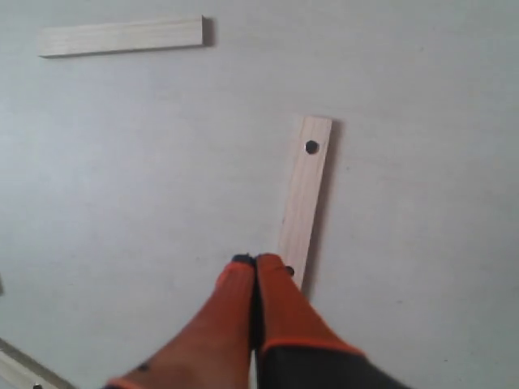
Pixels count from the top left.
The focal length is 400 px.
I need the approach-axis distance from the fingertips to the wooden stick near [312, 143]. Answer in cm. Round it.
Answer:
Ignoring sideways offset, the wooden stick near [312, 143] is ahead of the fingertips along the approach axis by 12 centimetres.
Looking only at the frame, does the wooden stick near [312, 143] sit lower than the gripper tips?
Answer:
No.
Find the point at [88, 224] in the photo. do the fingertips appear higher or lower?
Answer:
In the photo, the fingertips appear lower than the point at [88, 224].
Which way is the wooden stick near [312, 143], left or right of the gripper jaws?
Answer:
Relative to my fingers, the wooden stick near [312, 143] is on my right.
